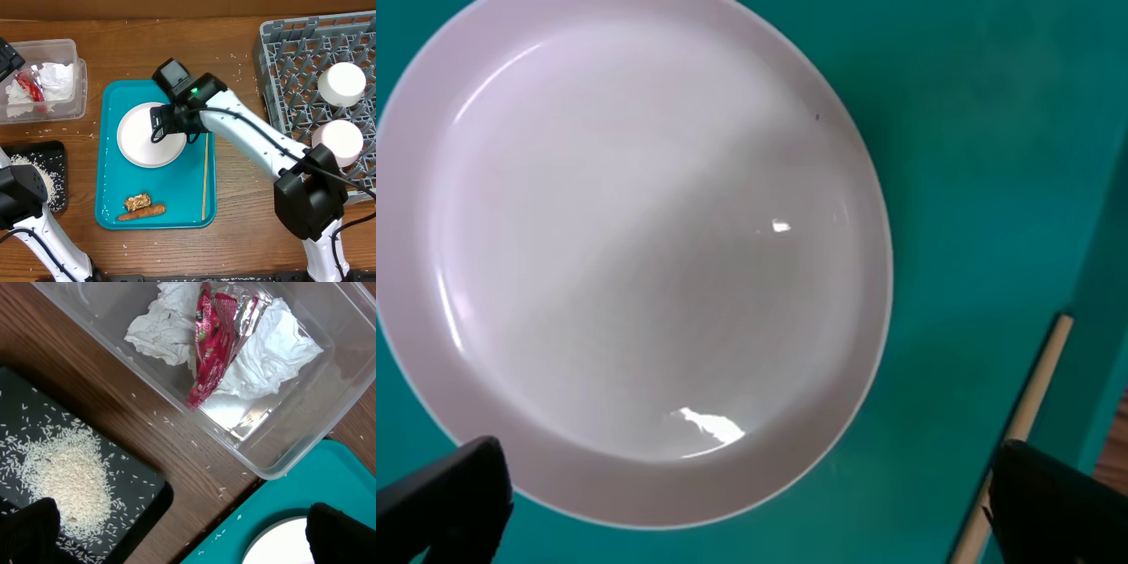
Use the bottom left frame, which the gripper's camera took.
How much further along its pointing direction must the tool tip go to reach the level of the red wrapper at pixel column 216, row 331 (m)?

0.214

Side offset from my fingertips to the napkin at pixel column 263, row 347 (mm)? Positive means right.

+92

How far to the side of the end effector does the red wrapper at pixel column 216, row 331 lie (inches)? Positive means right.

+1.3

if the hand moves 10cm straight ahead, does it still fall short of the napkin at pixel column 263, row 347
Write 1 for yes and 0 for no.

1

